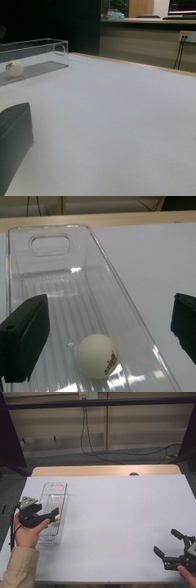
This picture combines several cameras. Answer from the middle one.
Can I get the width of the white ball at <97, 355>, in mm? Use a full sentence.
The breadth of the white ball at <97, 355> is about 38 mm.

I want to know how far the white ball at <97, 355> is from the camera. In mm, please. Use a full sentence.
The distance between the lens and the white ball at <97, 355> is 159 mm.

